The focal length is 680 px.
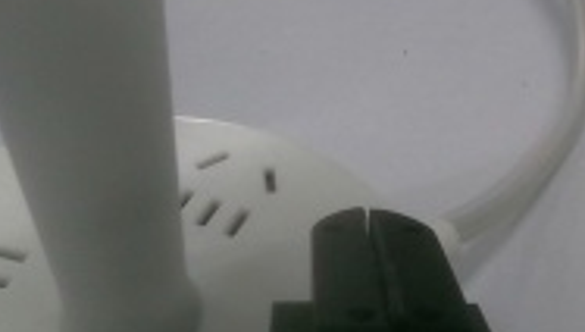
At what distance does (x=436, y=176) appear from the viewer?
19.3 cm

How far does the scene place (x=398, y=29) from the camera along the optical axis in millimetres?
252

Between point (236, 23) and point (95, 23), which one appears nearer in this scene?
point (95, 23)

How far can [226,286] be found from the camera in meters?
0.121

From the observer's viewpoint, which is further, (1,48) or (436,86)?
(436,86)

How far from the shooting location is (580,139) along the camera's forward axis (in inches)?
8.26

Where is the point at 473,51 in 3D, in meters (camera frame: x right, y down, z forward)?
(0.064, -0.040, 0.244)

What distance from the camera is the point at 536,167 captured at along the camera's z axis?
18.8 cm

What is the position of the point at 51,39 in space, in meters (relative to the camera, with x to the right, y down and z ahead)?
(-0.025, -0.013, 0.073)

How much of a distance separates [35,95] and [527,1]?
0.781 feet

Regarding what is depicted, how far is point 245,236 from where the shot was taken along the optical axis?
0.429ft

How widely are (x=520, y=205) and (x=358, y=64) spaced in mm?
78

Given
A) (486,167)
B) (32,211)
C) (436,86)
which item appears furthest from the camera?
(436,86)

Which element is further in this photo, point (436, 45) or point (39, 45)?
point (436, 45)

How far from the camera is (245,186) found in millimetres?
142

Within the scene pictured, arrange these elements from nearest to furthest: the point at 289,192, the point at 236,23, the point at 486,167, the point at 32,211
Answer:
the point at 32,211 → the point at 289,192 → the point at 486,167 → the point at 236,23

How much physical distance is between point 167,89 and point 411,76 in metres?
0.155

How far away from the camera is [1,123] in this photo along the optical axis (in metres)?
0.083

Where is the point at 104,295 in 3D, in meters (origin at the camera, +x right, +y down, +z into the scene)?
(-0.028, 0.019, 0.100)

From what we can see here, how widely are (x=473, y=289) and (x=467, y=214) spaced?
0.019m

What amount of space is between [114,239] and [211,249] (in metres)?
0.037

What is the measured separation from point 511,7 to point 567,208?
111 millimetres

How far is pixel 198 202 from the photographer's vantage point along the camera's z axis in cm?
13.8
